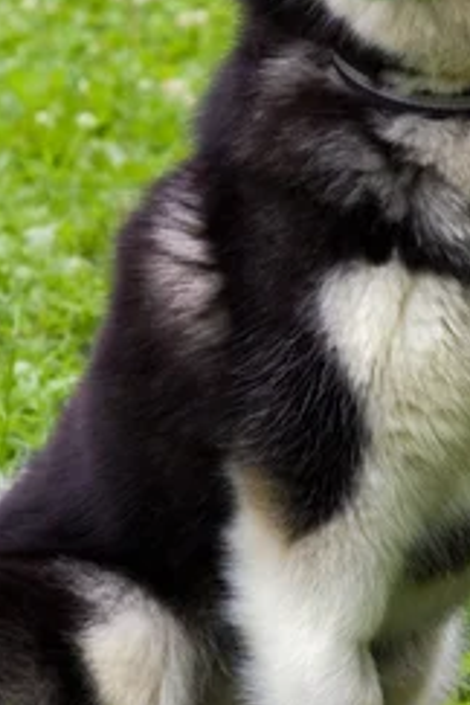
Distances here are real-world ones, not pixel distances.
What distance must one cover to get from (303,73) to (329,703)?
97 cm

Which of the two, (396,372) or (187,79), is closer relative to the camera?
(396,372)

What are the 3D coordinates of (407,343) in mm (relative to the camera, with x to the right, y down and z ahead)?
(249, -13, 2997)

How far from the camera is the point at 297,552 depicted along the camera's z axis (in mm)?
3120

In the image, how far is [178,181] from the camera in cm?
346

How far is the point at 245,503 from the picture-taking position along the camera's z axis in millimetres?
3194

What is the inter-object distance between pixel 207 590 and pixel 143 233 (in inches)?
23.5

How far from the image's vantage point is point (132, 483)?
3386 millimetres

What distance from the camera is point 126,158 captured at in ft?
20.3

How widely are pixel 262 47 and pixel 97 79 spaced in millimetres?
3448

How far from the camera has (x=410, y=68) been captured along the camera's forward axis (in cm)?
318

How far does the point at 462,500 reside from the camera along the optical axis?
10.3 ft

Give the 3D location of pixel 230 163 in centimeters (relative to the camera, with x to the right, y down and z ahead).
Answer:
(-1, -30, 325)

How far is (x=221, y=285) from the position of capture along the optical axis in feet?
10.6

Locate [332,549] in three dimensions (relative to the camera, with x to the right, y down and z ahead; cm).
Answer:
(14, 29, 310)

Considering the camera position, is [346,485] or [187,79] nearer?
[346,485]

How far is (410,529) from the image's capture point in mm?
3117

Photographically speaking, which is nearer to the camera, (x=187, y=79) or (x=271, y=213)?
(x=271, y=213)

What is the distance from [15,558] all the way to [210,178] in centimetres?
73

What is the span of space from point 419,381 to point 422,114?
44cm

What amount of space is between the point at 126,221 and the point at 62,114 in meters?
2.90
